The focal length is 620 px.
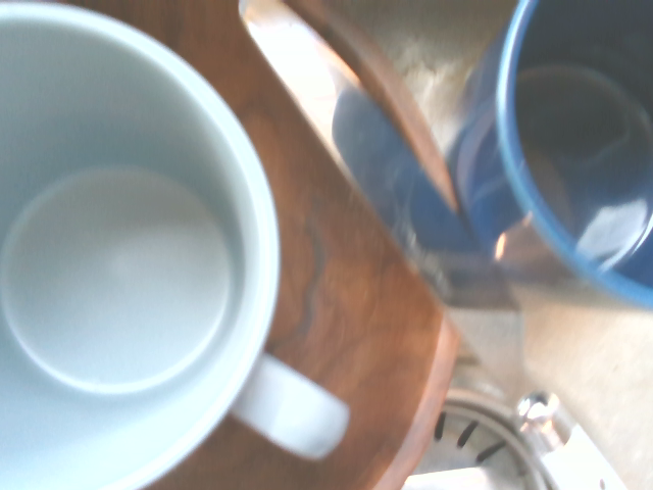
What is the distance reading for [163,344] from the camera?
7.76 inches

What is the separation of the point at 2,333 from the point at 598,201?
20.2 cm

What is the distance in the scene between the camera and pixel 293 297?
0.671ft

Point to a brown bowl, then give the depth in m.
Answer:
(337, 307), 0.198 m

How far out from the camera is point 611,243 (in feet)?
0.716

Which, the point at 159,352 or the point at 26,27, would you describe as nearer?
the point at 26,27

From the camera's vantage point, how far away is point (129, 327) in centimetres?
19.7

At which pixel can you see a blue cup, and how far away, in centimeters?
(582,134), 22.0 centimeters

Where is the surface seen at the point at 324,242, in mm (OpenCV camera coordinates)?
(-1, 1, 201)

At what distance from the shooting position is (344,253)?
0.649 feet

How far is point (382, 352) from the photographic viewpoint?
185 millimetres

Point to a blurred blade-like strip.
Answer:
(408, 204)

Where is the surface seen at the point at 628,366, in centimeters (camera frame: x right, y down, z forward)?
(11.2, 4.8, 23.3)

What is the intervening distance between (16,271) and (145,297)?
0.041 metres

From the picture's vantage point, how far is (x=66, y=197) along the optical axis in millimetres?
202

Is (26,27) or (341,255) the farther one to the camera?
(341,255)

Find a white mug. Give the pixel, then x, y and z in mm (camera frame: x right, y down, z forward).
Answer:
(123, 265), at (-65, 9, 200)

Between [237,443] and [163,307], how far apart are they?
1.96 inches

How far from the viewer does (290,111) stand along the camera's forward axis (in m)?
0.197
